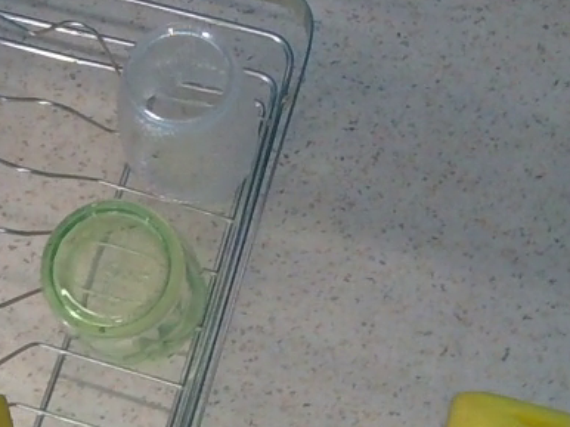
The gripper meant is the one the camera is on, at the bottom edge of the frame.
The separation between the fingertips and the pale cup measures 16.4 centimetres.
